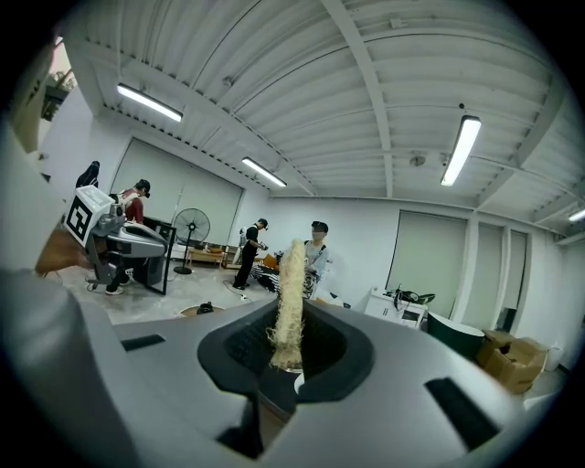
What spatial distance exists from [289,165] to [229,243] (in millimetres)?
3034

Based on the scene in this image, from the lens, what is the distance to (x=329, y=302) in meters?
2.543

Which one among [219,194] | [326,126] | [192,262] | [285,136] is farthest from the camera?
[219,194]

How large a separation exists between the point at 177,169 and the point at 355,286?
5.314m

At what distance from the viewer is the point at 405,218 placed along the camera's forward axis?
2488mm

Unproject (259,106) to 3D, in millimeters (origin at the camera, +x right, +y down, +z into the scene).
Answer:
(-447, -1693, 1448)

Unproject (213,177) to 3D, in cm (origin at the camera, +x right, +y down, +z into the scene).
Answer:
(-237.5, -164.0, 366.9)

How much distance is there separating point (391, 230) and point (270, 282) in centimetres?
308.4

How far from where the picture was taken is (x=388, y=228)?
2.614 m

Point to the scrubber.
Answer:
(291, 293)

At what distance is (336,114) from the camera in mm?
1337

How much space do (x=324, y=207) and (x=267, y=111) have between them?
2.659 m

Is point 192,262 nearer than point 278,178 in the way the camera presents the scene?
No

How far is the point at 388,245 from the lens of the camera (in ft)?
8.372

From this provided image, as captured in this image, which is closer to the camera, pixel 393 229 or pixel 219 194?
pixel 393 229

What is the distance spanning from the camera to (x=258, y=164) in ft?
8.305

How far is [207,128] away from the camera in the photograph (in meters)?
2.025

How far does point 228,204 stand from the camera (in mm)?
4182
